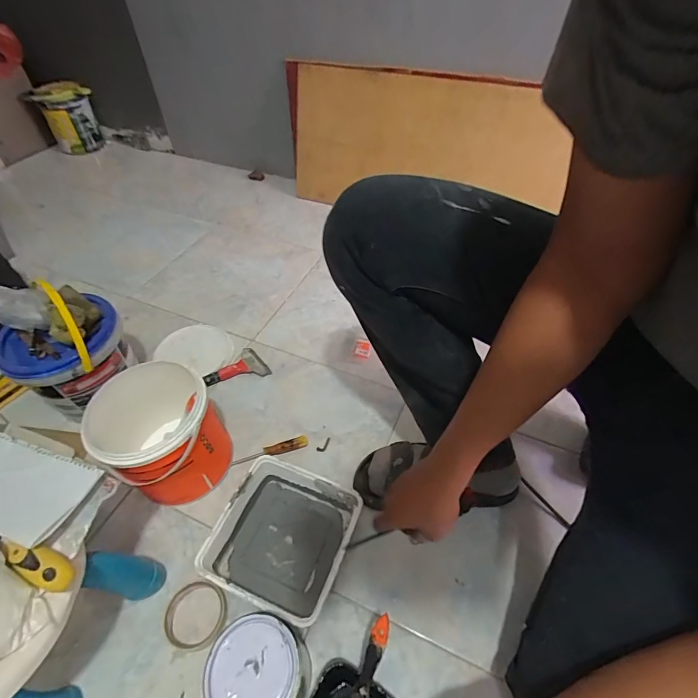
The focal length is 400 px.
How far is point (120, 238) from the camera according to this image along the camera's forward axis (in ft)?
4.11

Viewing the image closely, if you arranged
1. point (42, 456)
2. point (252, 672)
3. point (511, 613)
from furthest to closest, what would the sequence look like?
point (511, 613)
point (42, 456)
point (252, 672)

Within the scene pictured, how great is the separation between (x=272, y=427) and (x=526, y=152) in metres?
1.02

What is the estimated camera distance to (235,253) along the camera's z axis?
119.5cm

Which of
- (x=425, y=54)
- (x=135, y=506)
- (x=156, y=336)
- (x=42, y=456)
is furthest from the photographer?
(x=425, y=54)

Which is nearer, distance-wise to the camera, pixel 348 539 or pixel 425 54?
pixel 348 539

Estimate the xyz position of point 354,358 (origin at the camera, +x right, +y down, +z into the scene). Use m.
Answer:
(0.013, 0.022, 0.905)

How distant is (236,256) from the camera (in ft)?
3.89

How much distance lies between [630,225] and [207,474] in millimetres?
670

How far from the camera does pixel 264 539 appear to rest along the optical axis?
0.65 meters

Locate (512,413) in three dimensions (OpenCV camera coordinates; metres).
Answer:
(0.163, 0.064, 0.397)

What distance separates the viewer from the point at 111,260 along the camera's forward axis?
1.16 m

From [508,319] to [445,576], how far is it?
1.475 ft

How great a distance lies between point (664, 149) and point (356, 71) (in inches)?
41.59

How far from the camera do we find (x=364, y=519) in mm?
650

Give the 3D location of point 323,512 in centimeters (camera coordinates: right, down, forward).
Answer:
(-4.3, 28.2, 68.4)

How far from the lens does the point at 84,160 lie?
1646mm

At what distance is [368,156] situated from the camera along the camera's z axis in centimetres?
121.9

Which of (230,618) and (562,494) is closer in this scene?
(230,618)

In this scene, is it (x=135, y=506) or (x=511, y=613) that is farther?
(x=135, y=506)

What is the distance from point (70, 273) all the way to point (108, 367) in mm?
619

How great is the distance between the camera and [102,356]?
71.2 cm

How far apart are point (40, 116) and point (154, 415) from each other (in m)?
1.62
